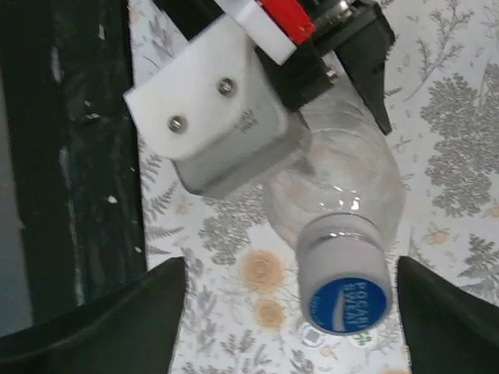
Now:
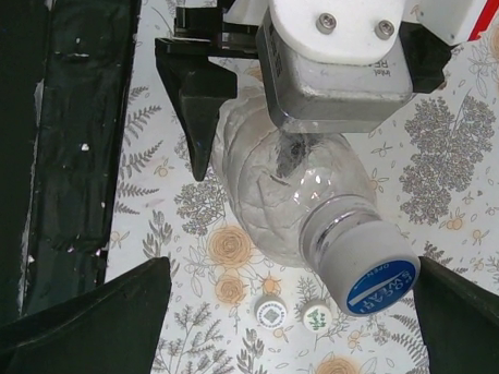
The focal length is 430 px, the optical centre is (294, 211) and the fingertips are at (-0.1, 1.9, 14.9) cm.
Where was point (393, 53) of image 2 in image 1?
[252, 97]
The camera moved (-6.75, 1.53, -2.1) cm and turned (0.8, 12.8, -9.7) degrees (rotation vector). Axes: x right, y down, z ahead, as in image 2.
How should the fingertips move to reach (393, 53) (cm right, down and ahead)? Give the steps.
Match in image 1: (252, 97)
Lens distortion: small
Without the rotation = (252, 97) rotated by (-0.8, -12.8, 9.7) degrees = (173, 85)
Shift in x = 173 - 393 = -220 px
Pixels from centre = 173 - 294 = -121 px
Depth = (focal length * move right - pixels from centre * move ahead) / shift = (430 * (-6.75) - (-121) * (-2.1)) / (-220) = (-2902.5 - 254.1) / (-220) = -3156.6 / (-220) = 14.3 cm
Right of the camera = (x - centre x) * depth / focal length = (393 - 294) * 14.3 / 430 = 3.3 cm
Down from the camera = (y - centre y) * depth / focal length = (53 - 211) * 14.3 / 430 = -5.3 cm
Offset = (right, down, depth) - fingertips = (3.3, -5.3, 14.3) - (-0.1, 1.9, 14.9) = (3.4, -7.2, -0.6) cm
Between the fingers? no
